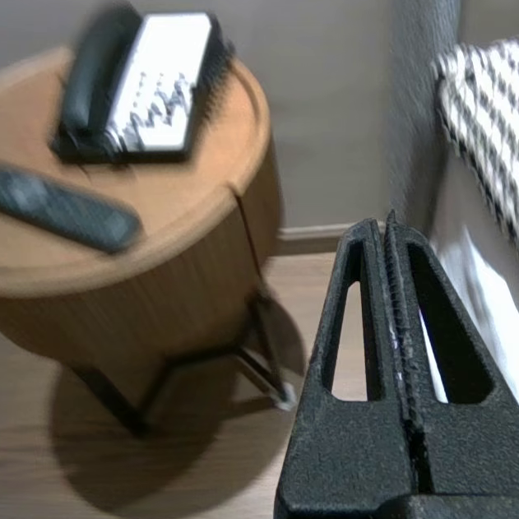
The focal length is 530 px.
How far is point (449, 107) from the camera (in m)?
0.520
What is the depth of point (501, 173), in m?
0.441
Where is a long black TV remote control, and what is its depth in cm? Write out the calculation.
Location: (65, 210)
Edges: (47, 229), (63, 184)
Size in pixels = sqrt((63 - 47)**2 + (229 - 184)**2) = 48 px
Physical size ~ 4.9 cm
Distance from the camera = focal length * physical size / size in pixels = 530 * 4.9 / 48 = 54.1 cm
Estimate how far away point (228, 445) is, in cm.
97.4
